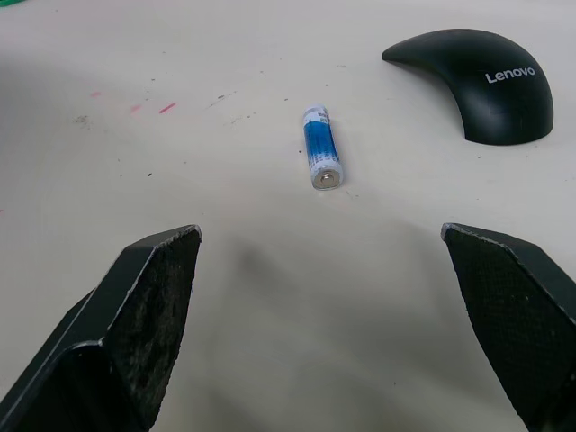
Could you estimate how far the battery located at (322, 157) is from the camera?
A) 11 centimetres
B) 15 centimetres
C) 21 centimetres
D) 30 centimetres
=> B) 15 centimetres
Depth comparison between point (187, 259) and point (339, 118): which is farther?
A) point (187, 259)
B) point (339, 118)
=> B) point (339, 118)
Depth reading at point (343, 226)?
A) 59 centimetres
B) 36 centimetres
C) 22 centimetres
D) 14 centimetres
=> D) 14 centimetres
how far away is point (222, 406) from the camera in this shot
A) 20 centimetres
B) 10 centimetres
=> B) 10 centimetres
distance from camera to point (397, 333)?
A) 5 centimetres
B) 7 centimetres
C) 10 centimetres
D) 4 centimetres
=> C) 10 centimetres
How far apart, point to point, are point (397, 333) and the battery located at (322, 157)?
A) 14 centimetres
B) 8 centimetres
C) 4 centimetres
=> B) 8 centimetres
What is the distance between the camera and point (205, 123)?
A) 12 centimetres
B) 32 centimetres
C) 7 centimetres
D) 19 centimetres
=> D) 19 centimetres
